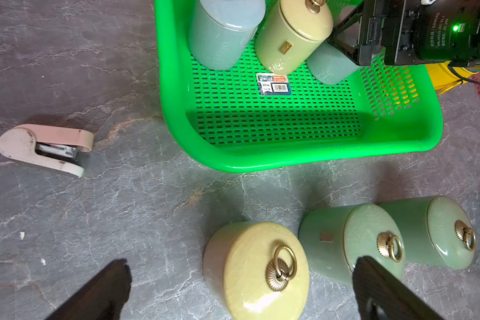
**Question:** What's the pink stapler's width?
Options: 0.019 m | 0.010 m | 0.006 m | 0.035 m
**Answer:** 0.035 m

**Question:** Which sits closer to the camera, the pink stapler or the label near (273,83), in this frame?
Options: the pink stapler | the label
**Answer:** the pink stapler

